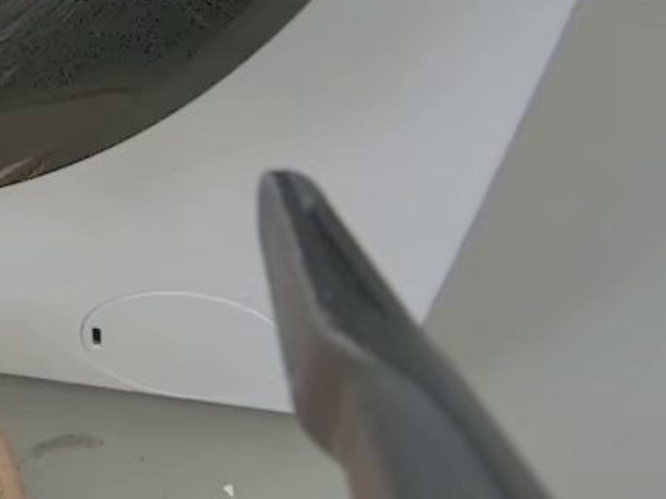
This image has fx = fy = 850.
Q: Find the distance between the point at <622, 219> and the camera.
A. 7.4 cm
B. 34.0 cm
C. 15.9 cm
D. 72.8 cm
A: D.
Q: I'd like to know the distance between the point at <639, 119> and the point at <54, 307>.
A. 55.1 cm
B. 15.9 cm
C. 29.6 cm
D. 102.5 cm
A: A.
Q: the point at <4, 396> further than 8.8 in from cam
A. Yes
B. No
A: A.
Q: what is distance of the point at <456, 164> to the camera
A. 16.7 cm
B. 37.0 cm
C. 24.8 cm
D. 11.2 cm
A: B.
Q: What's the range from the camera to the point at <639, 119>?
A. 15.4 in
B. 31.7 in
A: B.
